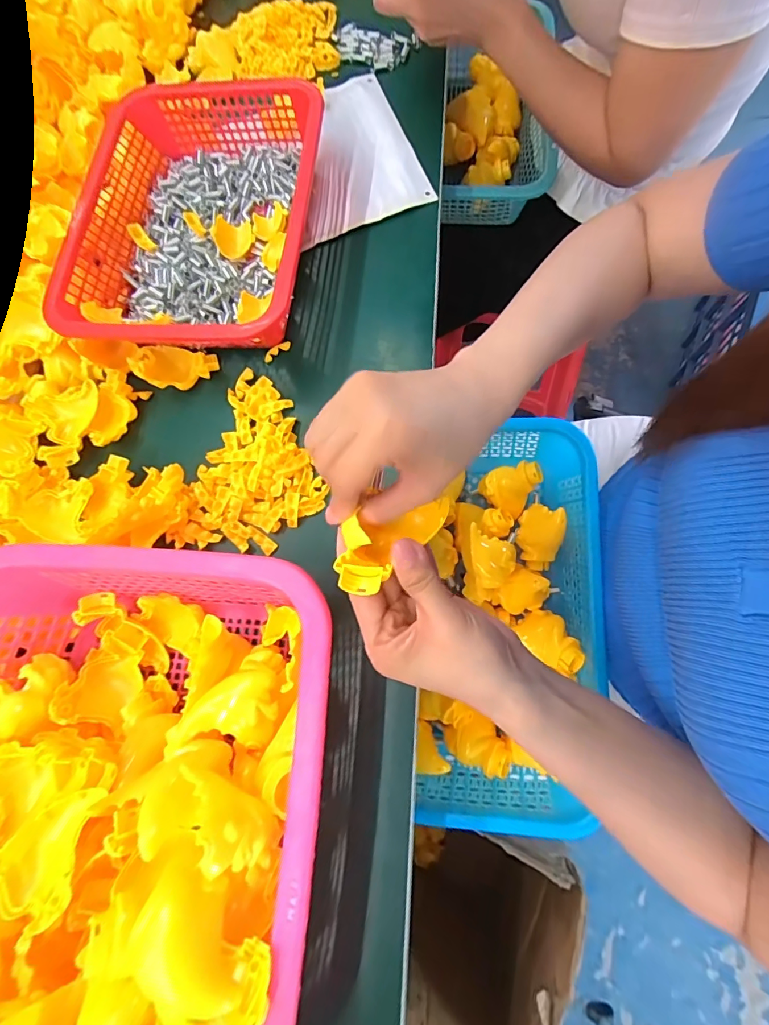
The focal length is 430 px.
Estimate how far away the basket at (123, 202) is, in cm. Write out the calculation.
Endpoints: (48, 325), (317, 89)
Real size: about 33.9 cm
Size in pixels = sqrt((317 - 48)^2 + (325 - 89)^2) = 358 px
Depth = focal length * real size / size in pixels = 430 * 33.9 / 358 = 40.7 cm
